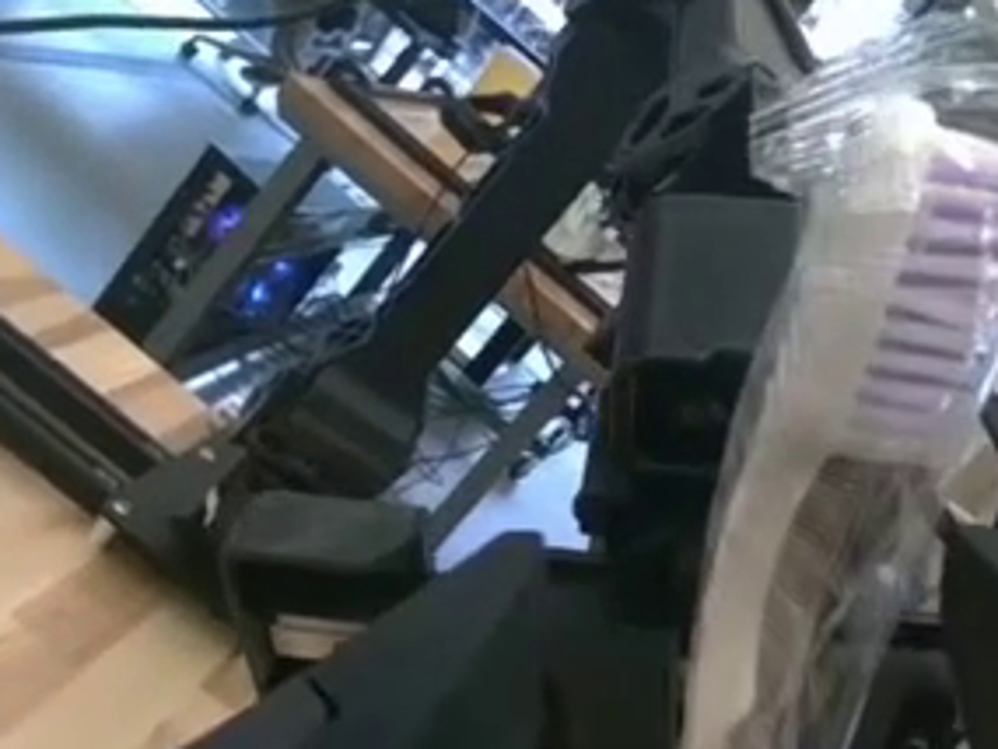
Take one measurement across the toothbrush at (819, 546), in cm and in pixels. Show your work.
Actual size ≈ 2.0 cm
Edges: (720, 509), (913, 583)
Apparent size = √((913 − 720)² + (583 − 509)²) = 207 px
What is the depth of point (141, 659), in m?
0.567
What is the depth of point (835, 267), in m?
0.090
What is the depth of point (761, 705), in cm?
11.1
